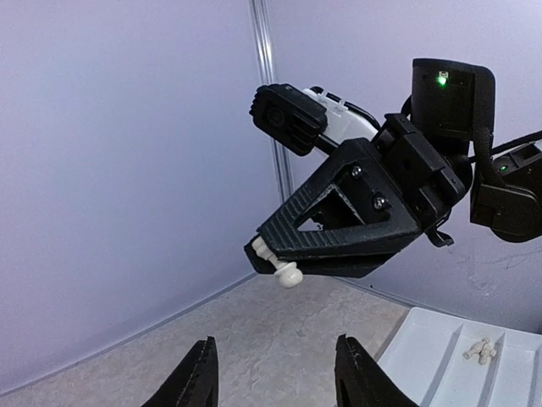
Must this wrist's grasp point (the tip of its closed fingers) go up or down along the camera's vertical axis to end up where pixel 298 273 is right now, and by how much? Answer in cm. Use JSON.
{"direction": "up", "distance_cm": 1.9}

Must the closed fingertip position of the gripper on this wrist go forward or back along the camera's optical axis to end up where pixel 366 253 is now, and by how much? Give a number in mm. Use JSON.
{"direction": "forward", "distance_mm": 49}

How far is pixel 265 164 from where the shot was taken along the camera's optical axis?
76.8 centimetres

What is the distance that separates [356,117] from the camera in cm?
19.1

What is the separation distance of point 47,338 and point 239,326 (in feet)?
1.365

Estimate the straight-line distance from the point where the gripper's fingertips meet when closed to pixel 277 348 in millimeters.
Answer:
449

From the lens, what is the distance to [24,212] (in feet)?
1.360

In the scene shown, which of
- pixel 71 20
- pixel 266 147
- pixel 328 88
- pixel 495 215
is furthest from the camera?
pixel 266 147

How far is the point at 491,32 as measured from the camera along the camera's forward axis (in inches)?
12.88

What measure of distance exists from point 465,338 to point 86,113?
31.19 inches

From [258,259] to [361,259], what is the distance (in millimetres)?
54

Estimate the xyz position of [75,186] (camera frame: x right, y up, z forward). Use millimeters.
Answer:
(-367, 34, 477)

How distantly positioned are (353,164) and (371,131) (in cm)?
4.8

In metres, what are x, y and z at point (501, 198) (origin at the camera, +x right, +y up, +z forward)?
(0.154, 0.004, 0.160)

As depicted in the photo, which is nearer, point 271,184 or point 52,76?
point 52,76

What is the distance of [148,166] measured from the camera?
0.570 metres

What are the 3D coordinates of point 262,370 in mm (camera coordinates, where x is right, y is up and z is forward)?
(-16, -277, 446)

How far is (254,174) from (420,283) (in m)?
0.474

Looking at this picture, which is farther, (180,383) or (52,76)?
(52,76)

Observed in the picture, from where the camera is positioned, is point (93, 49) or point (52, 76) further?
point (93, 49)

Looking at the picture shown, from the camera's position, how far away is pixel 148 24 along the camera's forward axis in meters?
0.508

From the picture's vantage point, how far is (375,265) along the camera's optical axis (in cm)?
15.3

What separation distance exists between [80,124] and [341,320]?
62.1 centimetres

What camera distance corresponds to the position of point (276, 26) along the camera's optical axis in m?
0.654

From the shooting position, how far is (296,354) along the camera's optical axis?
1.550 feet

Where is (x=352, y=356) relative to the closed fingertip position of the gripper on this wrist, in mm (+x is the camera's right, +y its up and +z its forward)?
(22, 7, -18)

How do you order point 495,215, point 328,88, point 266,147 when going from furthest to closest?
point 266,147, point 328,88, point 495,215
